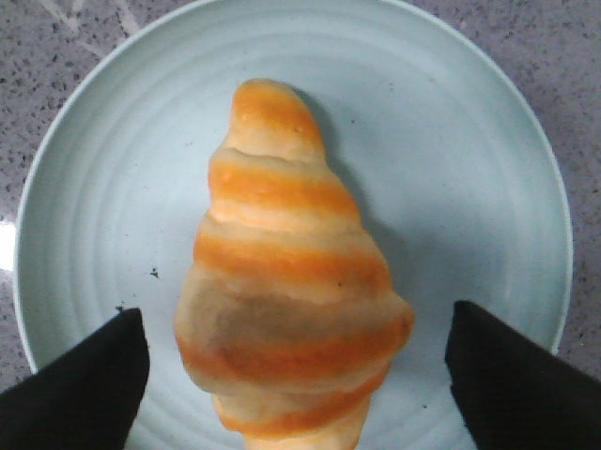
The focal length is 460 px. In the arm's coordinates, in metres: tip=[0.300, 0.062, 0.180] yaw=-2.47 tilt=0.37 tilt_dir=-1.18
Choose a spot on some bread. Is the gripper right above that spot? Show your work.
Bread: pixel (293, 322)
Spot straight below the gripper: (296, 315)
Error right in the picture ≈ 0.000 m
Error up in the picture ≈ -0.002 m
Picture right, in the arm's axes = (cos(yaw), sin(yaw)) = (cos(-2.47), sin(-2.47)) = (-0.783, -0.622)
Picture up, in the arm's axes = (-sin(yaw), cos(yaw)) = (0.622, -0.783)
Move = error right · picture right + error up · picture up = 0.000 · (-0.783, -0.622) + (-0.002) · (0.622, -0.783) = (-0.001, 0.002) m
Target = tip + move = (0.300, 0.062) + (-0.001, 0.002) = (0.299, 0.064) m
Distance to move = √((-0.001)² + 0.002²) = 0.002 m
Lined up (within 0.02 m)? 0.002 < 0.02, so yes
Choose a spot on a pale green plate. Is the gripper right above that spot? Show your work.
Pale green plate: pixel (441, 154)
Spot straight below the gripper: (296, 315)
Error right in the picture ≈ 0.067 m
Error up in the picture ≈ 0.055 m
Picture right, in the arm's axes = (cos(yaw), sin(yaw)) = (cos(-2.47), sin(-2.47)) = (-0.783, -0.622)
Picture up, in the arm's axes = (-sin(yaw), cos(yaw)) = (0.622, -0.783)
Move = error right · picture right + error up · picture up = 0.067 · (-0.783, -0.622) + 0.055 · (0.622, -0.783) = (-0.018, -0.085) m
Target = tip + move = (0.300, 0.062) + (-0.018, -0.085) = (0.282, -0.023) m
Distance to move = √((-0.018)² + (-0.085)²) = 0.087 m
Lined up (within 0.02 m)? 0.087 ≥ 0.02, so no
